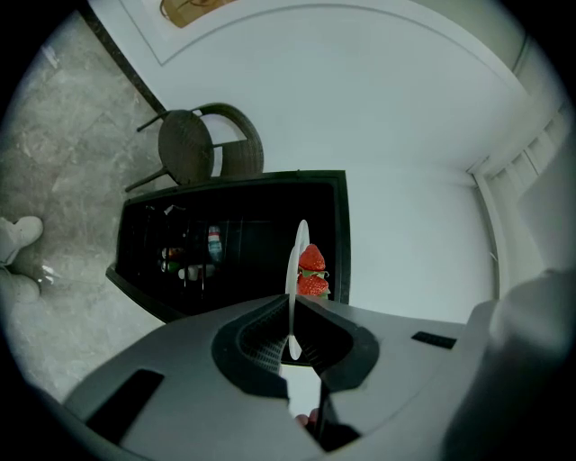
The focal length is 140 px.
Prompt: What distance separates the point at x=382, y=254 from the camera?
Response: About 748mm.

Prompt: how far away is the point at x=214, y=247 from the camera in this shot
Response: About 599mm.

Prompt: Need depth of the point at x=241, y=153 from the camera.
Response: About 752mm.

